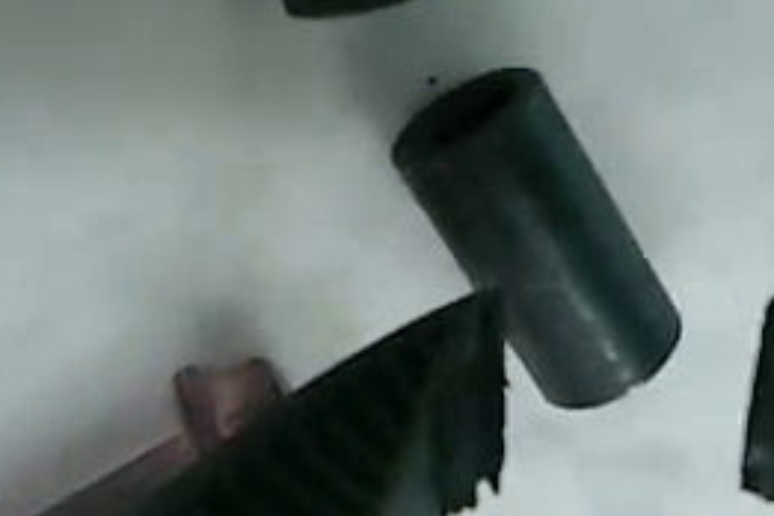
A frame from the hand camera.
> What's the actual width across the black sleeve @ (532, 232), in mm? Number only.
18
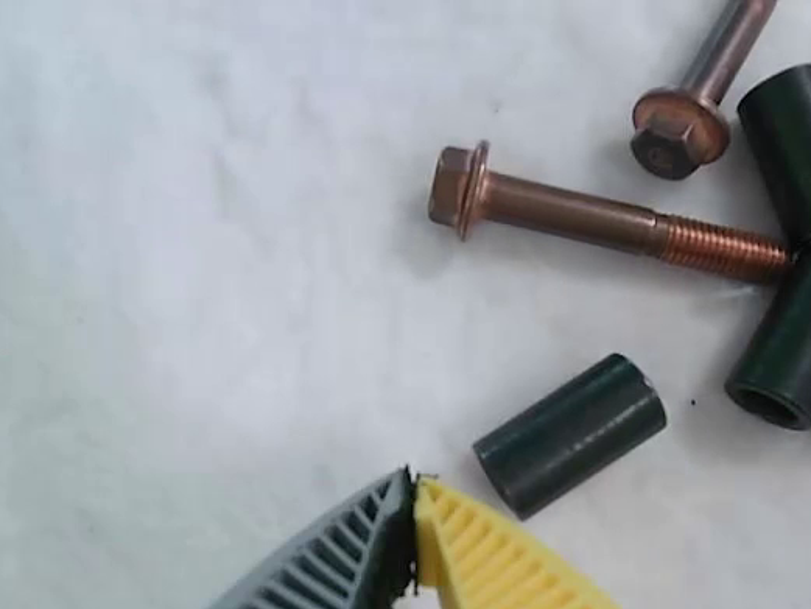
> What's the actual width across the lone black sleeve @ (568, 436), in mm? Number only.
18
